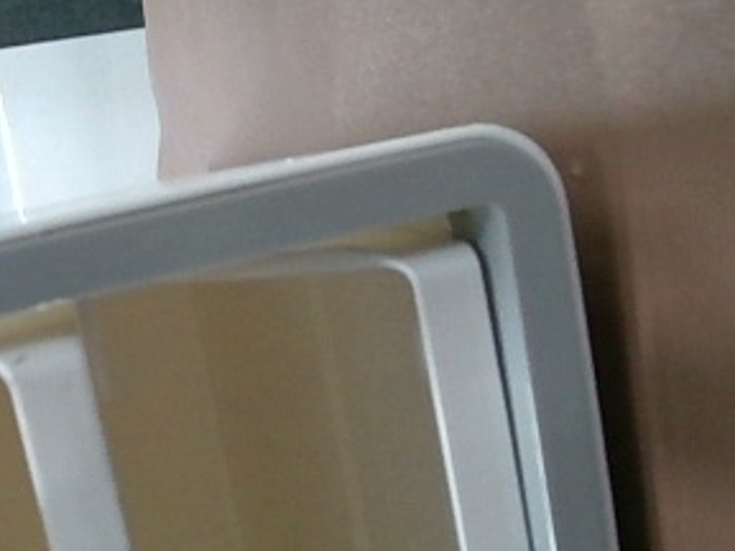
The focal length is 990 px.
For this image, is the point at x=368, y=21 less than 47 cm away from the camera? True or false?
True
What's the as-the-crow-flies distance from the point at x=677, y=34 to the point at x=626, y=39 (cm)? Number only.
1.2
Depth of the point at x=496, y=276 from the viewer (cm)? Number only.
16.9
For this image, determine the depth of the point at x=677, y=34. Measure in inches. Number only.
5.9
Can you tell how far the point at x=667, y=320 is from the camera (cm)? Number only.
16.4
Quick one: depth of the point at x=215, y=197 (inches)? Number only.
5.8
